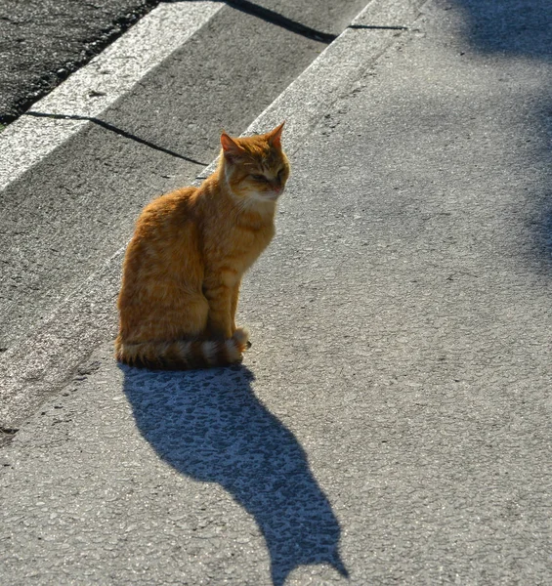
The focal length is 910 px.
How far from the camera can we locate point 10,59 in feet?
17.1

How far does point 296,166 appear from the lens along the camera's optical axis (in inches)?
185

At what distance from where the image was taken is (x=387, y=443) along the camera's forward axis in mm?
2967

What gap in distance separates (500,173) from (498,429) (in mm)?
1902

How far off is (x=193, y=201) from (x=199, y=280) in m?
0.31

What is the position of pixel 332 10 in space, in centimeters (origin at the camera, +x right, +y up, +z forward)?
(40, 200, 648)

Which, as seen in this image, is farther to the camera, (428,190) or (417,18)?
(417,18)

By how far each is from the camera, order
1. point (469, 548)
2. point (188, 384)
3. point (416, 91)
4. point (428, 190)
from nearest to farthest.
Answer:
point (469, 548)
point (188, 384)
point (428, 190)
point (416, 91)

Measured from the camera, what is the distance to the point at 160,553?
2561 mm

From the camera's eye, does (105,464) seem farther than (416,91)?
No

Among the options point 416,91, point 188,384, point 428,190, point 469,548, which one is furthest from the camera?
point 416,91

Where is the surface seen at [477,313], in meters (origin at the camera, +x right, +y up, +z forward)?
(0.79, -0.08, 3.58)

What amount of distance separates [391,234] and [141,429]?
161cm

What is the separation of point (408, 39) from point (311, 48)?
0.65 metres

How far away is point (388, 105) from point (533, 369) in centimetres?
237

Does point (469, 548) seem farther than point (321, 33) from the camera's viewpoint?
No

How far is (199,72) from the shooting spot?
17.9ft

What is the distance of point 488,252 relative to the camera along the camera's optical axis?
13.0 feet

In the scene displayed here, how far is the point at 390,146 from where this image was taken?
15.9 ft

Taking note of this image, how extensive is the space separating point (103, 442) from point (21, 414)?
36 centimetres

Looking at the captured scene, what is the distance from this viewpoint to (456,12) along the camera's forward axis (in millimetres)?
6223

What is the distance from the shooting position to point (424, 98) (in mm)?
5262

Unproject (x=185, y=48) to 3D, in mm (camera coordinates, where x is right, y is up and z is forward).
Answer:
(-556, 1498, 5602)
